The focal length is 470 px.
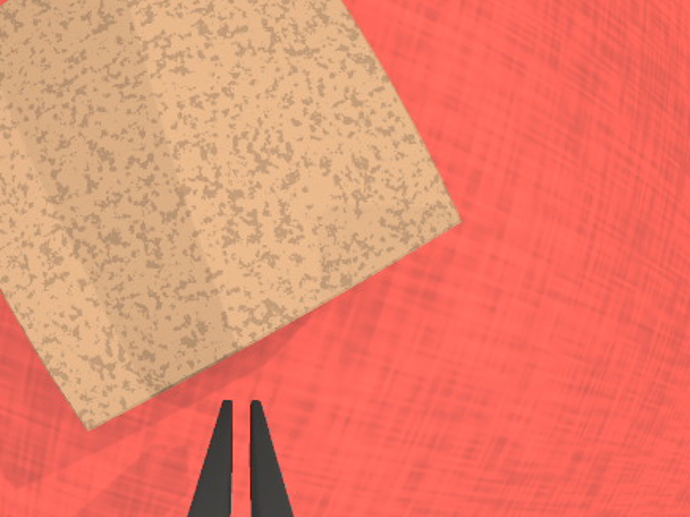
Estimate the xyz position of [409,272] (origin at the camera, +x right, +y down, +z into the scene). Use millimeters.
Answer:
(19, 4, 139)

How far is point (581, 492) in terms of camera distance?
0.170 metres

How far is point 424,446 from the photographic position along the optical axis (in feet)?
0.482

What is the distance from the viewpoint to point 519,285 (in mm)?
150

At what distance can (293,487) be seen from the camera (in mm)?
137

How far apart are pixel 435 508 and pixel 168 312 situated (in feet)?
0.402

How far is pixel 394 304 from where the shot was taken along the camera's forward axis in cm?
13.9

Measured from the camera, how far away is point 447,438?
149 millimetres

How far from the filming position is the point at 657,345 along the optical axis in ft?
0.565

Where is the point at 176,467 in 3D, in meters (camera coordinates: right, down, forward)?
(-0.049, 0.064, 0.127)

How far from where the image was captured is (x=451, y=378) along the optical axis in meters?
0.146

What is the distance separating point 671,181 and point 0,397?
10.22 inches

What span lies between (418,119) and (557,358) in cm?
9.6
